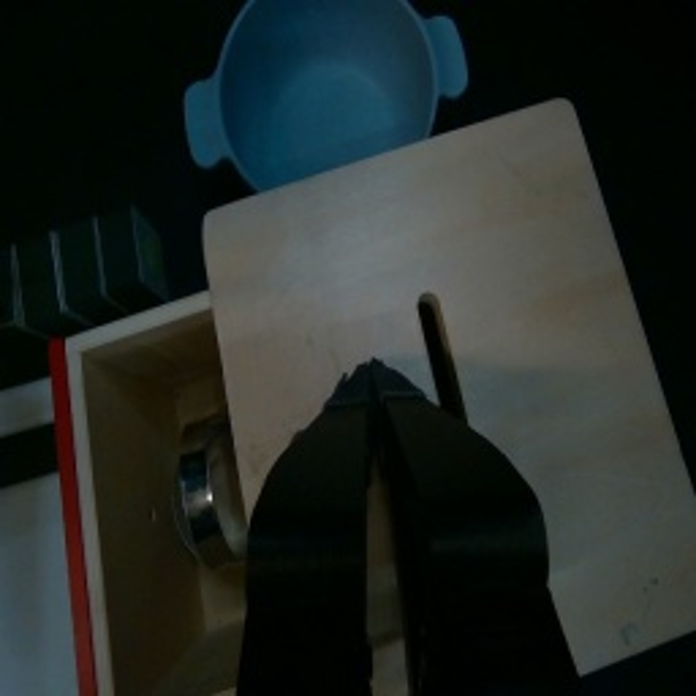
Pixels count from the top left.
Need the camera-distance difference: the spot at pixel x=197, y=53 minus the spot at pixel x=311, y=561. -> That's about 22.6 cm.
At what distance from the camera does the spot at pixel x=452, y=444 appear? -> The camera is 9.2 cm from the spot at pixel x=452, y=444.
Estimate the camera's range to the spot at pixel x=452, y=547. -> About 7.1 cm from the camera.
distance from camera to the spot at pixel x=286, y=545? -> That's 7.1 cm.
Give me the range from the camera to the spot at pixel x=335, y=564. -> Looks like 7.1 cm.
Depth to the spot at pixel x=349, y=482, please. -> Around 8.2 cm.
